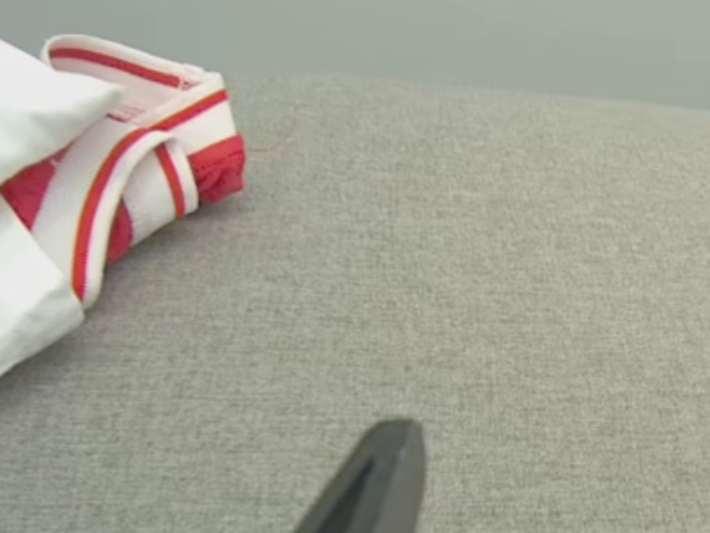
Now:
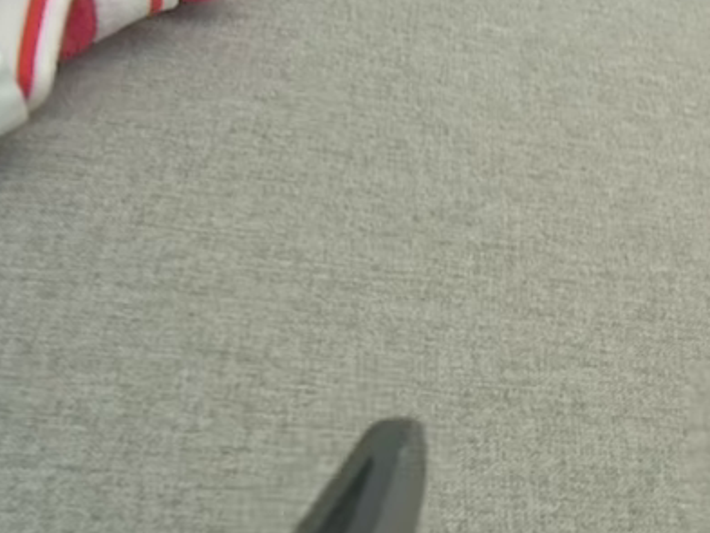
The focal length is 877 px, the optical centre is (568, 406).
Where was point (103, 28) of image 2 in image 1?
[138, 235]
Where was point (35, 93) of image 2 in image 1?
[87, 296]
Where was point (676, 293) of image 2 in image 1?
[631, 409]
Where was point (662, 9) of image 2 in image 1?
[606, 158]
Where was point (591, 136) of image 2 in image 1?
[551, 280]
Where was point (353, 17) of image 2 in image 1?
[341, 198]
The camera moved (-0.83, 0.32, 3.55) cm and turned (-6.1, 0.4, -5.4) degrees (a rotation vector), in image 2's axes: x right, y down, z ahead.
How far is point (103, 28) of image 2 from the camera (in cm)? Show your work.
Match in image 1: (138, 235)
Lens distortion: too large to triangulate
Depth by eye ≈ 20.0 cm
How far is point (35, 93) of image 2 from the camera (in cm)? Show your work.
Match in image 1: (87, 296)
Lens distortion: too large to triangulate
Depth by eye ≈ 18.1 cm
